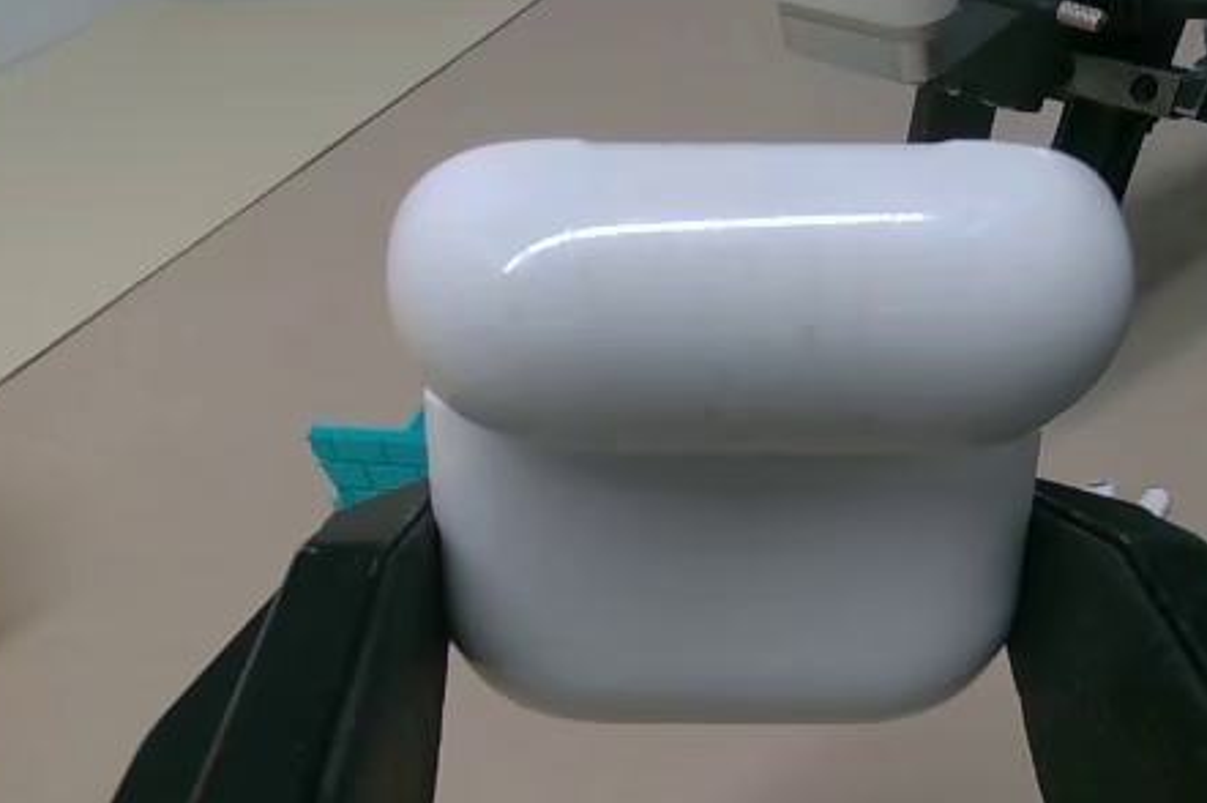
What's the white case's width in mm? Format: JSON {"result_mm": 45}
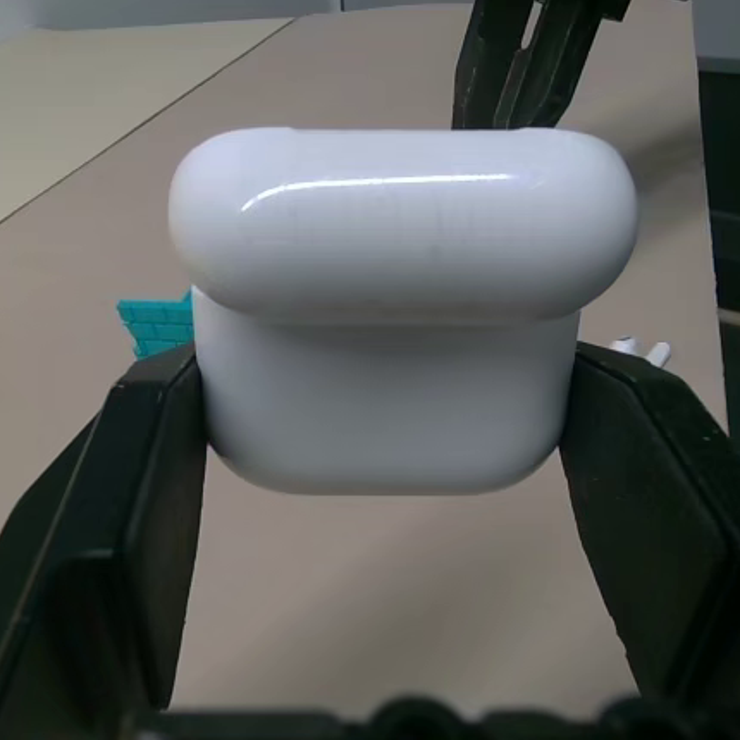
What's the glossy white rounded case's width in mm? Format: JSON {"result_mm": 45}
